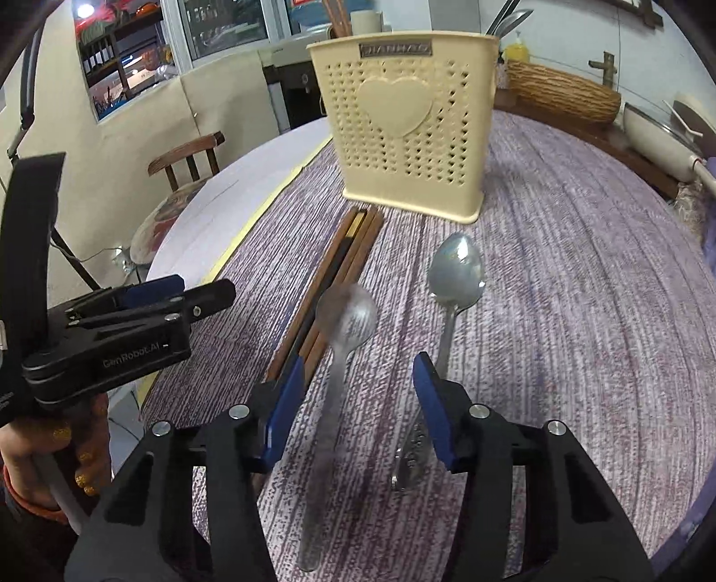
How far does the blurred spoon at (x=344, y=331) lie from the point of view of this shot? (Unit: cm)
About 16.0 cm from the camera.
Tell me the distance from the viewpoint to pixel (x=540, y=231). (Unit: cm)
Roughly 19.8 cm.
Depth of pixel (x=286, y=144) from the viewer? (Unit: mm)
Approximately 405 mm.
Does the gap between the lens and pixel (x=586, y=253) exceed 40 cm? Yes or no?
No.
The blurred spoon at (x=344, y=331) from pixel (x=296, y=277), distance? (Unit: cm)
The distance is about 6.3 cm.
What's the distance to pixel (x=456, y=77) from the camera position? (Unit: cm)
12.7 cm, roughly.
